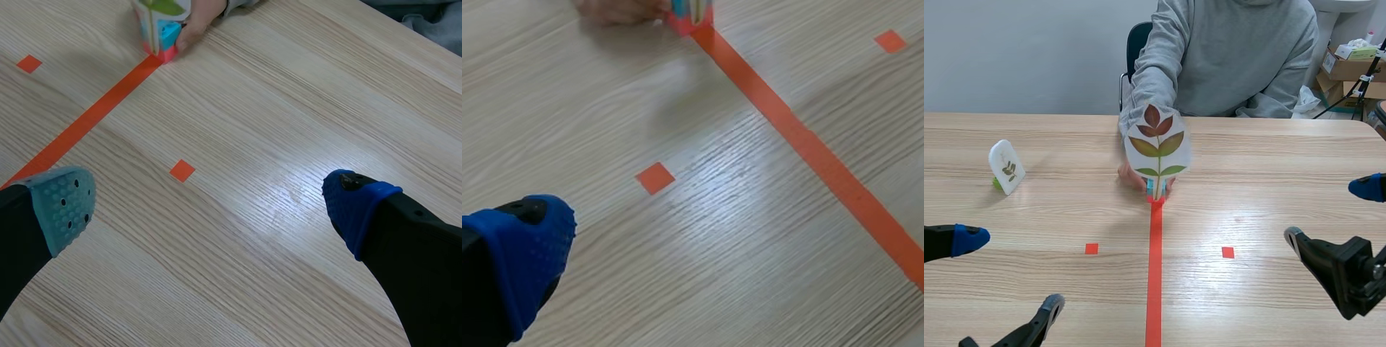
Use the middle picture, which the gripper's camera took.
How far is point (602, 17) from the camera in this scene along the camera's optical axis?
0.387 meters

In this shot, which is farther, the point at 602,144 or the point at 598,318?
the point at 602,144

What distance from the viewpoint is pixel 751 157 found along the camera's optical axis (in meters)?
0.327

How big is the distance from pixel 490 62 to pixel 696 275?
252 millimetres

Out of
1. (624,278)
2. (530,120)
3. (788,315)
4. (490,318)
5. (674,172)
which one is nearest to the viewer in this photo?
(490,318)

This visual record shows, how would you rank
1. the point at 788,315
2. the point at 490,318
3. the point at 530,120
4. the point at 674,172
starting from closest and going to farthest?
the point at 490,318 → the point at 788,315 → the point at 674,172 → the point at 530,120

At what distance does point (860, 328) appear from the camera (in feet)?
0.862

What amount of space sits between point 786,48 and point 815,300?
200mm

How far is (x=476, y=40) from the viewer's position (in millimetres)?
407

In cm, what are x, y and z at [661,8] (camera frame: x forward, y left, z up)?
(37.3, 2.5, 12.9)

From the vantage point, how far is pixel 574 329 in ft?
0.925

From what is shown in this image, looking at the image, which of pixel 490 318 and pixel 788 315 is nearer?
pixel 490 318

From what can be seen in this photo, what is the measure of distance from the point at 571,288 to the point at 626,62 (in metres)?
0.184

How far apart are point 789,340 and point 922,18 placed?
281mm

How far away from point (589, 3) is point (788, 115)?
7.25 inches

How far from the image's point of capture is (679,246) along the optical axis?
30.0 centimetres

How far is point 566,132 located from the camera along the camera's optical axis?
35.3 cm

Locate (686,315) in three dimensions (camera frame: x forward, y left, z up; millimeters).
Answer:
(278, 3, -86)

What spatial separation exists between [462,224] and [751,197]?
23.9 centimetres

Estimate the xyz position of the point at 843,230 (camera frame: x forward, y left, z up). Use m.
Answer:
(0.293, -0.097, -0.037)

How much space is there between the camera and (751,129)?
1.108 ft

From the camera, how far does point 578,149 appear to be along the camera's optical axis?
0.345 metres

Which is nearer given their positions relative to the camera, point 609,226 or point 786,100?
point 609,226
